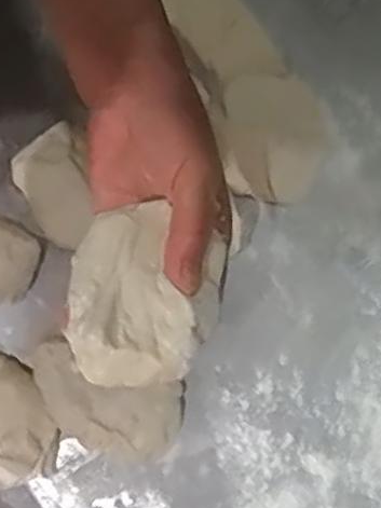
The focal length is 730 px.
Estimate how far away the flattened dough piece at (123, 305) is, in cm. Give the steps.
Opposite edges: (130, 206), (130, 387)
Actual size ~ 9.2 cm
Apparent size = 387 - 206 = 181 px
Distance = focal length * actual size / apparent size = 730 * 9.2 / 181 = 37.1 cm
